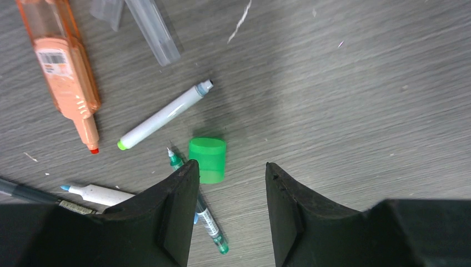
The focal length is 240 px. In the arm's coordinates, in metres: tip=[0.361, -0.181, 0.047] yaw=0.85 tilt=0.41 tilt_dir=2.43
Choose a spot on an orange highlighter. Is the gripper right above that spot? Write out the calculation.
Orange highlighter: pixel (46, 14)
Spot straight below the gripper: (232, 141)
Offset right in the image: about -0.098 m
Offset up in the image: about 0.084 m
Image right, in the arm's axes = (cos(yaw), sin(yaw)) = (cos(0.85), sin(0.85)) = (0.660, 0.751)
Image up, in the arm's axes = (-sin(yaw), cos(yaw)) = (-0.751, 0.660)
Move = offset right * image right + offset up * image up = -0.098 * (0.660, 0.751) + 0.084 * (-0.751, 0.660) = (-0.128, -0.018) m
Goal = tip + move = (0.361, -0.181) + (-0.128, -0.018) = (0.233, -0.199) m
Length of the move = sqrt((-0.128)^2 + (-0.018)^2) = 0.129 m
Lined up (within 0.02 m)? 0.129 >= 0.02, so no
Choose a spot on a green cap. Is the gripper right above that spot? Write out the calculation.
Green cap: pixel (206, 147)
Spot straight below the gripper: (232, 141)
Offset right in the image: about -0.016 m
Offset up in the image: about 0.003 m
Image right, in the arm's axes = (cos(yaw), sin(yaw)) = (cos(0.85), sin(0.85)) = (0.660, 0.751)
Image up, in the arm's axes = (-sin(yaw), cos(yaw)) = (-0.751, 0.660)
Move = offset right * image right + offset up * image up = -0.016 * (0.660, 0.751) + 0.003 * (-0.751, 0.660) = (-0.013, -0.010) m
Goal = tip + move = (0.361, -0.181) + (-0.013, -0.010) = (0.348, -0.191) m
Length of the move = sqrt((-0.013)^2 + (-0.010)^2) = 0.016 m
Lined up (within 0.02 m)? 0.016 < 0.02, so yes
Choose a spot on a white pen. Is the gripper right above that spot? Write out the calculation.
White pen: pixel (193, 94)
Spot straight below the gripper: (232, 141)
Offset right in the image: about -0.024 m
Offset up in the image: about 0.038 m
Image right, in the arm's axes = (cos(yaw), sin(yaw)) = (cos(0.85), sin(0.85)) = (0.660, 0.751)
Image up, in the arm's axes = (-sin(yaw), cos(yaw)) = (-0.751, 0.660)
Move = offset right * image right + offset up * image up = -0.024 * (0.660, 0.751) + 0.038 * (-0.751, 0.660) = (-0.044, 0.007) m
Goal = tip + move = (0.361, -0.181) + (-0.044, 0.007) = (0.317, -0.174) m
Length of the move = sqrt((-0.044)^2 + 0.007^2) = 0.045 m
Lined up (within 0.02 m)? 0.045 >= 0.02, so no
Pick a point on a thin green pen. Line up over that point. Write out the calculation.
Thin green pen: pixel (208, 222)
Spot straight below the gripper: (232, 141)
Offset right in the image: about -0.020 m
Offset up in the image: about -0.075 m
Image right, in the arm's axes = (cos(yaw), sin(yaw)) = (cos(0.85), sin(0.85)) = (0.660, 0.751)
Image up, in the arm's axes = (-sin(yaw), cos(yaw)) = (-0.751, 0.660)
Move = offset right * image right + offset up * image up = -0.020 * (0.660, 0.751) + (-0.075) * (-0.751, 0.660) = (0.043, -0.065) m
Goal = tip + move = (0.361, -0.181) + (0.043, -0.065) = (0.404, -0.246) m
Length of the move = sqrt(0.043^2 + (-0.065)^2) = 0.078 m
Lined up before the move (within 0.02 m)? 0.078 >= 0.02, so no
